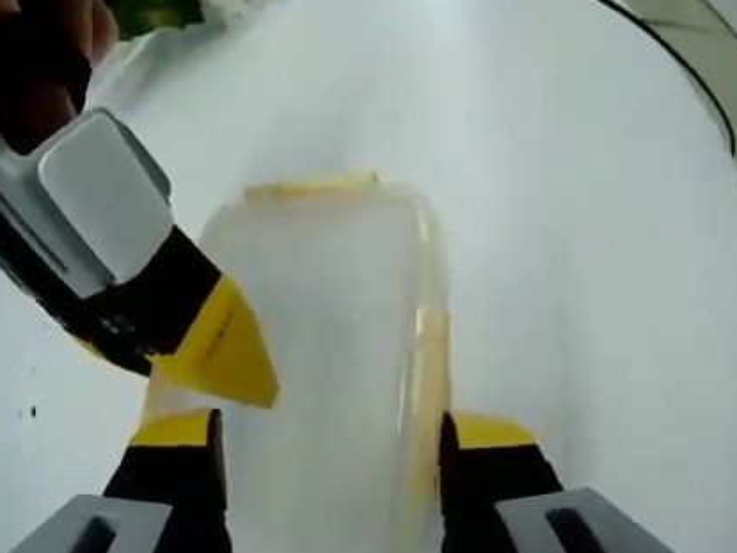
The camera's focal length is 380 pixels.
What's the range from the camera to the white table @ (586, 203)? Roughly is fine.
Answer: Depth: 195 mm.
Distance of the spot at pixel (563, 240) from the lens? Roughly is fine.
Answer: The depth is 191 mm.
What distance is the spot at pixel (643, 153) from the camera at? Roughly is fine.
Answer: It's roughly 194 mm from the lens.
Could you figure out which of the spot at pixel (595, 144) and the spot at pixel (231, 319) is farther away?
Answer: The spot at pixel (595, 144) sits farther back.
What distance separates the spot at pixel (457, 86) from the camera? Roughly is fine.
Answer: 259 mm, roughly.
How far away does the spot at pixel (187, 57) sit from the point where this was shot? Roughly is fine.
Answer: That's 423 mm.
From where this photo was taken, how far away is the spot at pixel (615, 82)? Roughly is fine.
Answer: Roughly 222 mm from the viewpoint.
